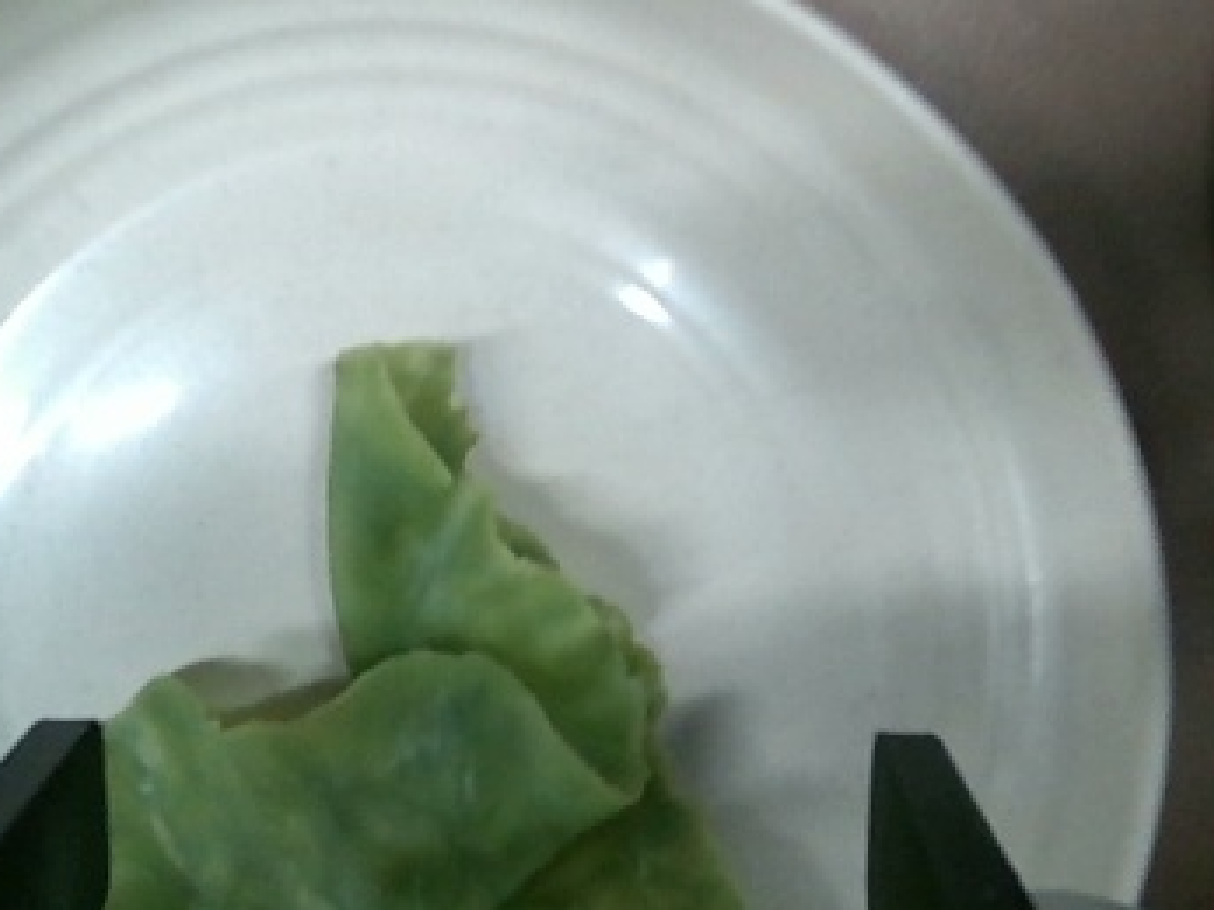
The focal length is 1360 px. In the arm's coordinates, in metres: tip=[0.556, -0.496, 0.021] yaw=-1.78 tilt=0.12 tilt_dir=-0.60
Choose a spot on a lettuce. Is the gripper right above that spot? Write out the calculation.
Lettuce: at (425, 831)
Spot straight below the gripper: (489, 796)
Gap right in the image ~ -0.008 m
Gap up in the image ~ -0.005 m
Image right, in the arm's axes = (cos(yaw), sin(yaw)) = (cos(-1.78), sin(-1.78)) = (-0.208, -0.978)
Image up, in the arm's axes = (-sin(yaw), cos(yaw)) = (0.978, -0.208)
Move = gap right * image right + gap up * image up = -0.008 * (-0.208, -0.978) + (-0.005) * (0.978, -0.208) = (-0.003, 0.009) m
Goal = tip + move = (0.556, -0.496) + (-0.003, 0.009) = (0.553, -0.487) m
Length of the move = sqrt((-0.003)**2 + 0.009**2) = 0.009 m
Lined up (within 0.02 m)? 0.009 < 0.02, so yes
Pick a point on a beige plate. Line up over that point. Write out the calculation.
Beige plate: at (148, 239)
Spot straight below the gripper: (489, 796)
Gap right in the image ~ -0.045 m
Gap up in the image ~ 0.070 m
Image right, in the arm's axes = (cos(yaw), sin(yaw)) = (cos(-1.78), sin(-1.78)) = (-0.208, -0.978)
Image up, in the arm's axes = (-sin(yaw), cos(yaw)) = (0.978, -0.208)
Move = gap right * image right + gap up * image up = -0.045 * (-0.208, -0.978) + 0.070 * (0.978, -0.208) = (0.078, 0.029) m
Goal = tip + move = (0.556, -0.496) + (0.078, 0.029) = (0.634, -0.467) m
Length of the move = sqrt(0.078**2 + 0.029**2) = 0.083 m
Lined up before moving (within 0.02 m)? 0.083 >= 0.02, so no
